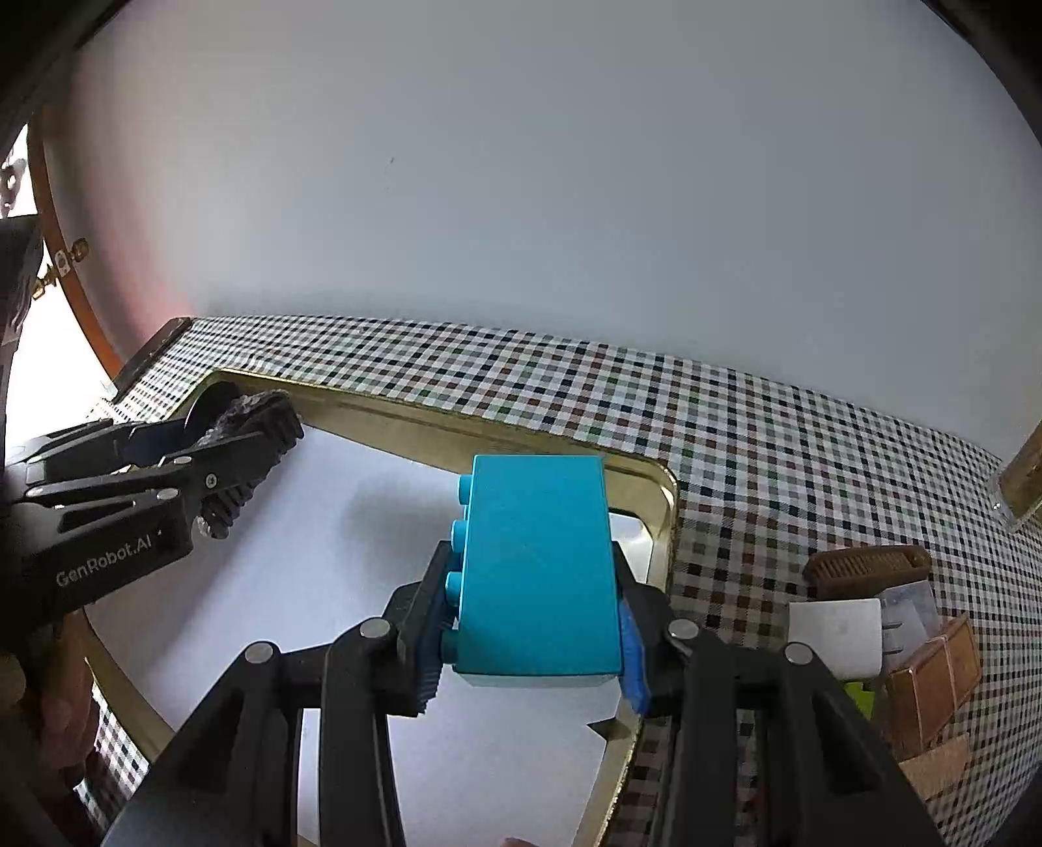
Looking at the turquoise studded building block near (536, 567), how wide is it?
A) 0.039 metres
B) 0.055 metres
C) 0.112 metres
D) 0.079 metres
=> A
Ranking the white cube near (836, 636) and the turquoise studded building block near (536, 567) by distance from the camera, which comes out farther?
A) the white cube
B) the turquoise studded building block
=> A
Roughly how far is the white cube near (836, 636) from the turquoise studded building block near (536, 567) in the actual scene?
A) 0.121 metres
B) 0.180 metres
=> B
